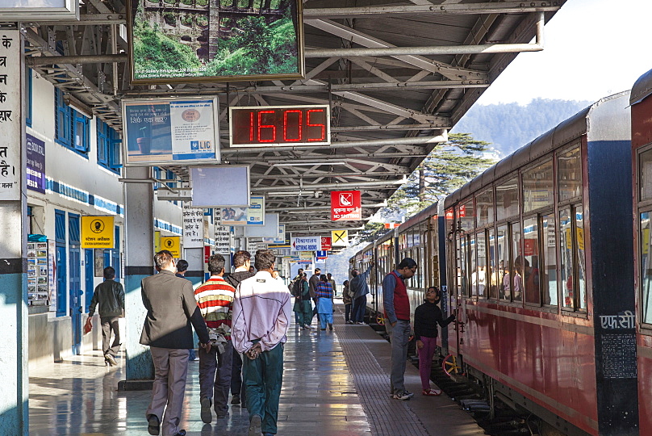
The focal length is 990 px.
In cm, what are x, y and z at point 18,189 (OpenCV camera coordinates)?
(-254, -24, 811)

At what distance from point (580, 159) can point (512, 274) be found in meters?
2.83

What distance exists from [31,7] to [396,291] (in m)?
7.85

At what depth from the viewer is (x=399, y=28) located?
14.4 m

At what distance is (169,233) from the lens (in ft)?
110

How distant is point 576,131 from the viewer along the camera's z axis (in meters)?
7.51

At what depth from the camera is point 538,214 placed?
29.1 feet

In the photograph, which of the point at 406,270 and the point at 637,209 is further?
the point at 406,270

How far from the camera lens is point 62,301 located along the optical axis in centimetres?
2023

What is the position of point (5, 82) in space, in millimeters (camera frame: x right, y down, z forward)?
(-2639, -1112, 8039)

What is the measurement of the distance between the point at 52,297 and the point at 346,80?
730 cm

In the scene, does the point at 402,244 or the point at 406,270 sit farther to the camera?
the point at 402,244

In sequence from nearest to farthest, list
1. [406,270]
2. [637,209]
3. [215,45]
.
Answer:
[637,209], [215,45], [406,270]

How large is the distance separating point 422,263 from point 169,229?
15.4 metres

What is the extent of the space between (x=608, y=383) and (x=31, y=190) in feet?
42.1

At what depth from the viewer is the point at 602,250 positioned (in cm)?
716

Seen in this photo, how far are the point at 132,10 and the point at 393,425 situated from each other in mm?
5284

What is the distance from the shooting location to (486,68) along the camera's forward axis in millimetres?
15553

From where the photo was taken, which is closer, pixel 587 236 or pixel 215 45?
pixel 587 236

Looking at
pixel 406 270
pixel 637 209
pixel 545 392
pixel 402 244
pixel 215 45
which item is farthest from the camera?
pixel 402 244

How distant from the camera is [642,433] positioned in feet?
19.9

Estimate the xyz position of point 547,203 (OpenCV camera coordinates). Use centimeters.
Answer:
(190, -13, 850)

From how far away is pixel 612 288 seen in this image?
7.07 meters
